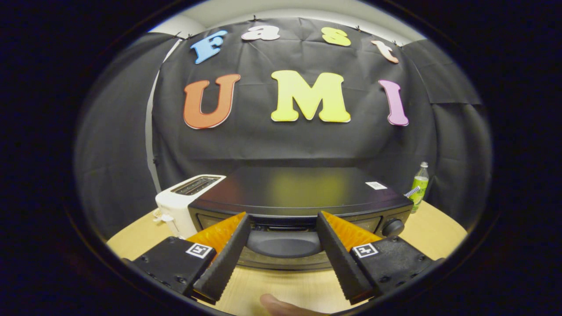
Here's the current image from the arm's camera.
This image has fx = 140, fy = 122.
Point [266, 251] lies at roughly 4.7 inches from the camera.
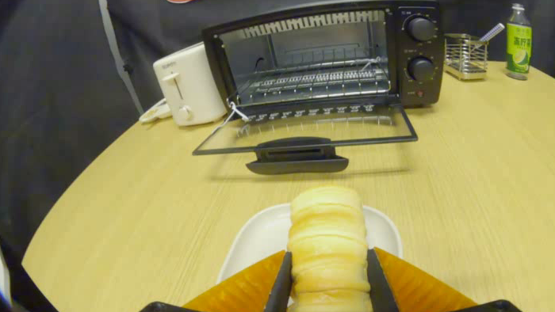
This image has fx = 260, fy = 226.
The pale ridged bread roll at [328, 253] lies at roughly 5.0 inches from the camera.
